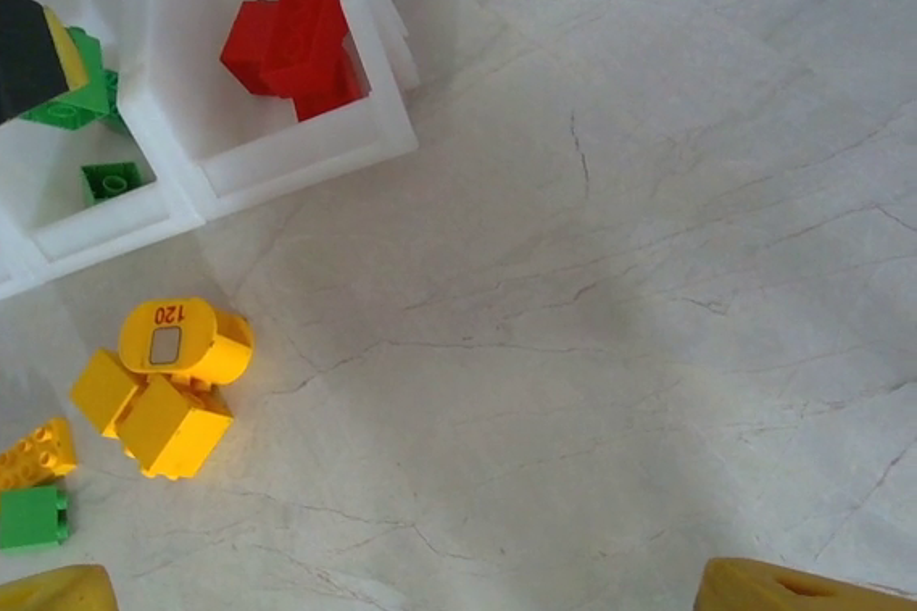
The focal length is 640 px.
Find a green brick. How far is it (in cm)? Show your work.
Position in the image: (34, 513)
Edge pixels: (27, 489), (35, 548)
Apparent size = √((35 − 27)² + (548 − 489)²) = 60 px
Real size ≈ 3.2 cm
Depth = focal length × real size ÷ apparent size = 640 × 3.2 ÷ 60 = 34.1 cm
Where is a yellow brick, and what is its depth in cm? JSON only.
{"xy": [41, 457], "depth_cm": 35.8}
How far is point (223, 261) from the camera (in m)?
0.355
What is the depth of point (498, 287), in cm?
28.4
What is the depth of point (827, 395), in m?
0.223
